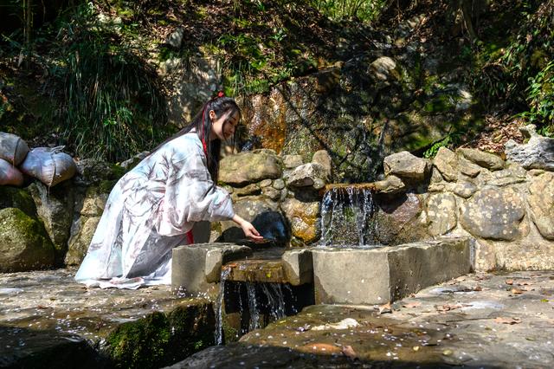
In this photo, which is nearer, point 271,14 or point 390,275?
point 390,275

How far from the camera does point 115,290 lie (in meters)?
3.76

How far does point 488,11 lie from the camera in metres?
7.96

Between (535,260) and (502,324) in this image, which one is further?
(535,260)

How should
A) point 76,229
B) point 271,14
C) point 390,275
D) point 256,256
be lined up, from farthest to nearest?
point 271,14
point 76,229
point 256,256
point 390,275

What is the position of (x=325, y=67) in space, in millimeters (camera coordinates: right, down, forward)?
(827, -1983, 8141)

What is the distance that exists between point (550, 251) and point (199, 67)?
565 centimetres

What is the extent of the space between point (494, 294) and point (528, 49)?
445 cm

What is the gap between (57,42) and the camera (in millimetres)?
7906

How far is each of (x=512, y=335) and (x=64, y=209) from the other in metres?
4.71

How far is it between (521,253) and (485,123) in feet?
8.34

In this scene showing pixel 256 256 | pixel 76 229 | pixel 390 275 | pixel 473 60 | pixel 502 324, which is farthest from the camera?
pixel 473 60

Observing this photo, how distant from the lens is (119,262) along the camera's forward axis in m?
4.05

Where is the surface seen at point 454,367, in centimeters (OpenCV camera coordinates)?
(73, 76, 199)

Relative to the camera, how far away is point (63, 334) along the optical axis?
8.36ft

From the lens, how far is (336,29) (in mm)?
9367

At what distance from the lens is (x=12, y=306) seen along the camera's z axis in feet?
10.6

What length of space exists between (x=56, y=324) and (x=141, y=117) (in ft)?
16.4

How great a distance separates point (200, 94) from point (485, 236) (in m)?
4.80

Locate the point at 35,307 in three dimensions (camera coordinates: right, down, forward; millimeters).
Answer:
(-1607, 814, 3199)

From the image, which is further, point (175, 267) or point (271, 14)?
point (271, 14)

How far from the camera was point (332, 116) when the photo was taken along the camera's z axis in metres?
7.24

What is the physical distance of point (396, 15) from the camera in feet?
31.2
